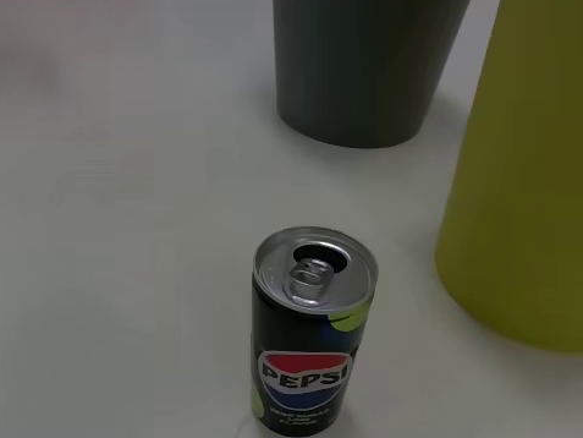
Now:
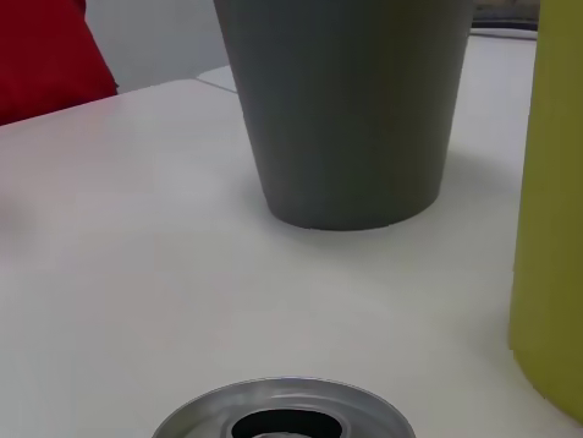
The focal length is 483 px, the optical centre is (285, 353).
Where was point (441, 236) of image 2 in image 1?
[410, 167]
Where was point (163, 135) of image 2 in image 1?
[189, 14]
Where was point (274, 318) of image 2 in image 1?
[273, 202]
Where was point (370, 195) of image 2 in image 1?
[364, 120]
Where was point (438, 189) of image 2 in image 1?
[418, 127]
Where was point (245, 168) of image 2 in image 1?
[263, 69]
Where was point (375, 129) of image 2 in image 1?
[379, 67]
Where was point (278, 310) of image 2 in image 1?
[276, 196]
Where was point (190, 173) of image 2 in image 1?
[213, 61]
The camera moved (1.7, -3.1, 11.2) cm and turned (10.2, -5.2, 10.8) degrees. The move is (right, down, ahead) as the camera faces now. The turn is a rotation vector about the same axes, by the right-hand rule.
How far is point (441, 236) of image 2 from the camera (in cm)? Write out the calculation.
Same point in image 1: (410, 167)
Lens distortion: small
Without the rotation = (410, 167) rotated by (-10.2, 5.2, -10.8) degrees = (421, 234)
Disparity in x = 421 - 441 = -20 px
Pixels from centre = 421 - 285 = 136 px
Depth = (focal length · move right - pixels from centre · move ahead) / disparity = (483 · 1.7 - 136 · 11.2) / (-20) = (821.1 - 1523.2) / (-20) = -702.1 / (-20) = 35.1 cm
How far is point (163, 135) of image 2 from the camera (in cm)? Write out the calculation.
Same point in image 1: (189, 14)
Lens distortion: too large to triangulate
Estimated depth ≈ 62.9 cm
